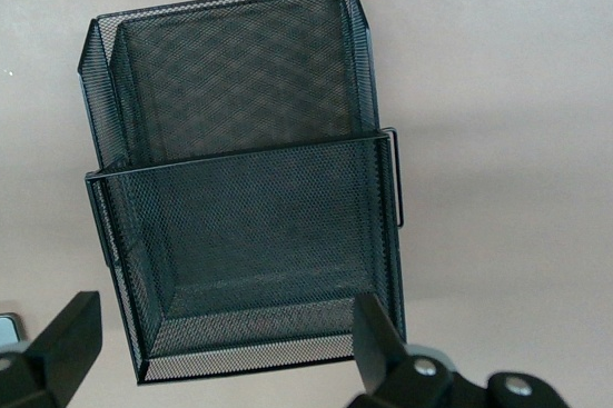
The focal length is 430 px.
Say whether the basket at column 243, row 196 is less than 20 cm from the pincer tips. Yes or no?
No.
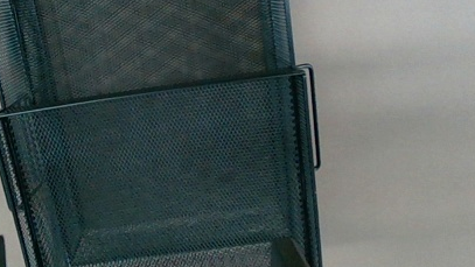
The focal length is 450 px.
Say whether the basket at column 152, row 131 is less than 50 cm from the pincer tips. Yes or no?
Yes.
